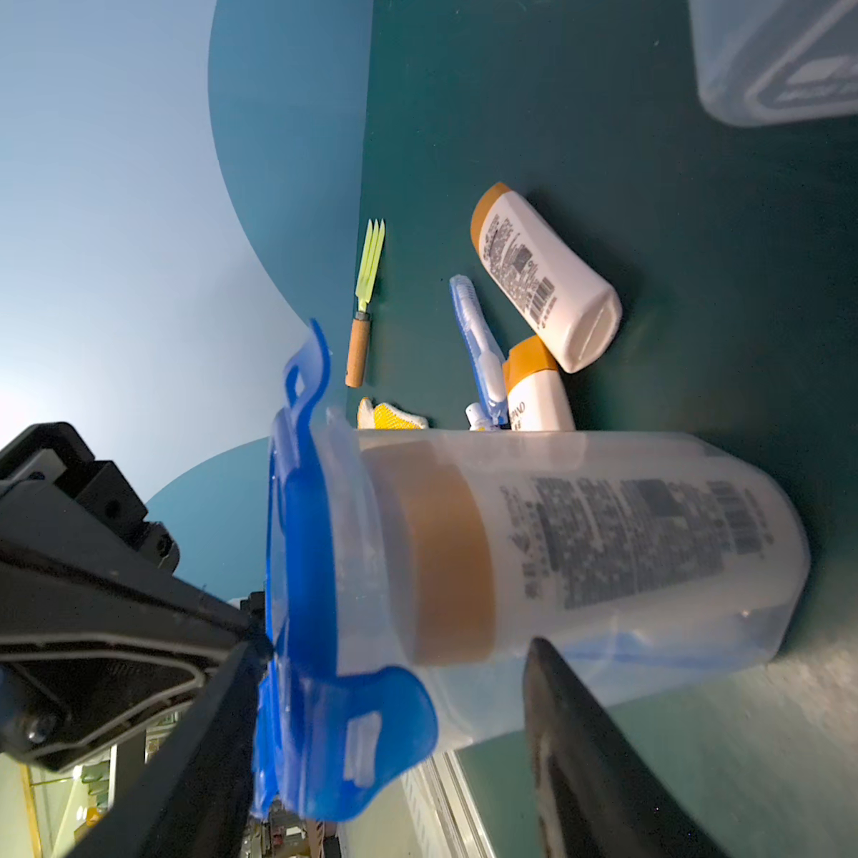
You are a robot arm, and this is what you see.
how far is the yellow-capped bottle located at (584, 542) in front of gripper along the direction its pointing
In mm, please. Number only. 28
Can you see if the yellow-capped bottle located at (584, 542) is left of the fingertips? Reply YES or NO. NO
